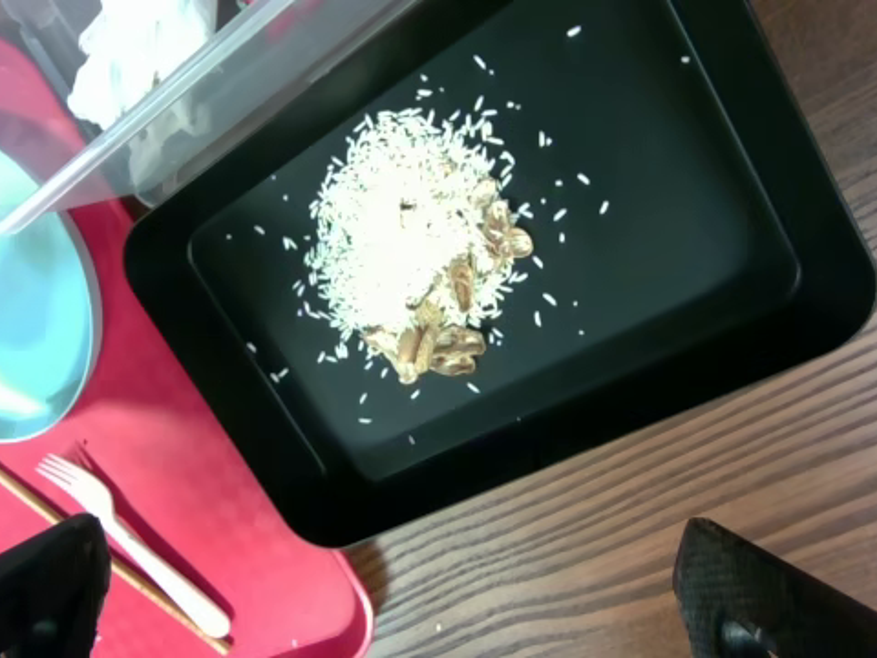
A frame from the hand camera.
<question>Does aligning the hand with the chopstick involve moving right? Return a boolean.</question>
<answer>false</answer>
<question>In which direction and by how much should the end effector translate sideways to align with the white fork (centimeters)?</question>
<answer>21.2 cm left</answer>
<question>Given the gripper's current pointing direction, how far ahead of the fingertips is the white fork (centimeters)?</question>
<answer>about 22.8 cm</answer>
<question>How far away is the red serving tray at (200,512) from the hand's fingertips (centimeters)?</question>
<answer>about 30.2 cm</answer>
<question>What is the projected distance from the fingertips to the chopstick along the approach direction (centimeters)?</question>
<answer>about 23.9 cm</answer>
